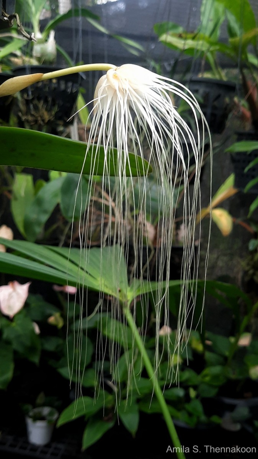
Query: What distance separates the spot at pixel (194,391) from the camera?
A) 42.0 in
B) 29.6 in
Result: A
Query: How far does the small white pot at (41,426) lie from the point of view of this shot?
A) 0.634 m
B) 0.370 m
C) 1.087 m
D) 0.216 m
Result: C
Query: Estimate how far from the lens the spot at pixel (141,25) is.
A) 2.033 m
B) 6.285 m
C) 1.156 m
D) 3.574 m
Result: C
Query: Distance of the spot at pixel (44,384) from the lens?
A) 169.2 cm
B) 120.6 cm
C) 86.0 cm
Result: B
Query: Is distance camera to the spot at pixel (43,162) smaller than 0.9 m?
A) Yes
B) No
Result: A
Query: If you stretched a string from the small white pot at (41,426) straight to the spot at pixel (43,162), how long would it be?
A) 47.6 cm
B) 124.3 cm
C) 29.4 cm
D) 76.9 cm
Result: D
